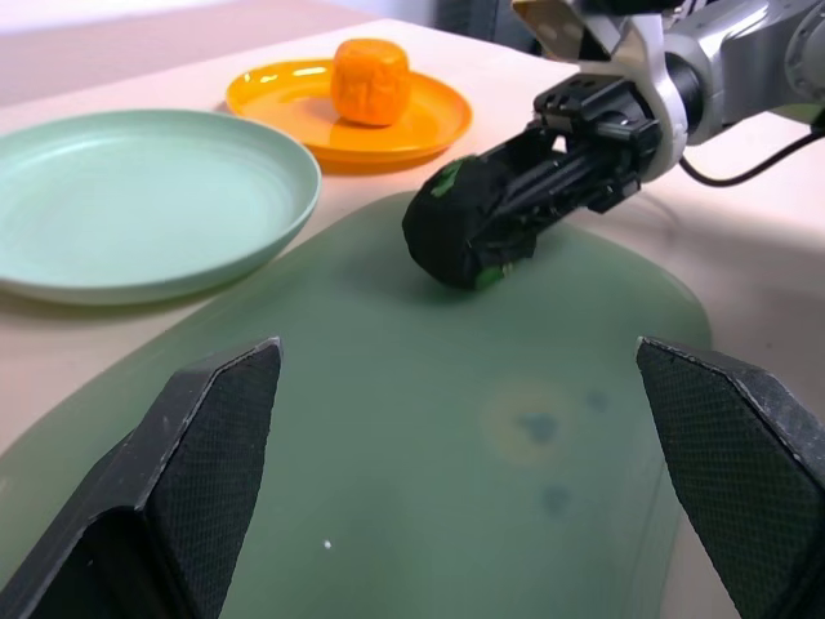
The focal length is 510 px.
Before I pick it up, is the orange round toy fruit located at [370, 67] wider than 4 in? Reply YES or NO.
NO
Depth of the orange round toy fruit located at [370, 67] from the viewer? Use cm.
37.7
